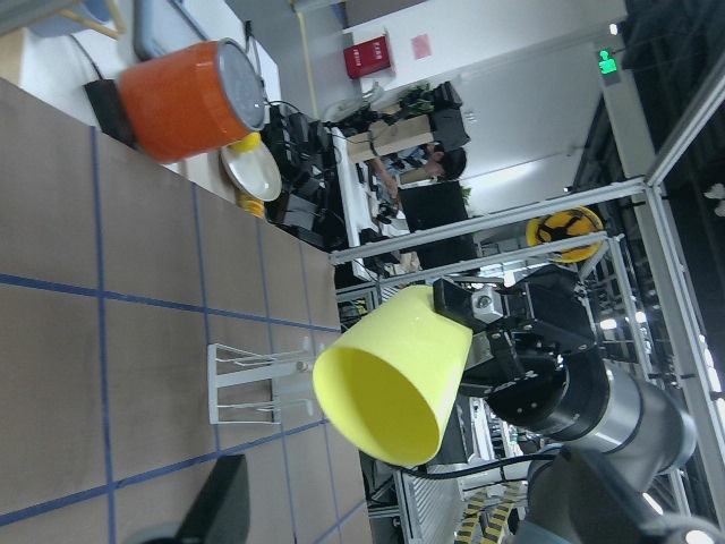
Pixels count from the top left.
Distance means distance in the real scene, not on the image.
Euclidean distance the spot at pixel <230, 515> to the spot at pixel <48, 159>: 66 cm.
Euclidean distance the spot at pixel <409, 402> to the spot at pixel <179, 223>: 69 cm.
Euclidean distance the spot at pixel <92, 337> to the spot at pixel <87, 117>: 39 cm.
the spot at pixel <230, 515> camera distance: 13 cm.
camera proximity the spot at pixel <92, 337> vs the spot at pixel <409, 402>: The spot at pixel <409, 402>.
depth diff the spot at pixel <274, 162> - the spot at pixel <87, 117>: 53 cm.
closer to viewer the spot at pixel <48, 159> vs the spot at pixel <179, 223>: The spot at pixel <48, 159>.
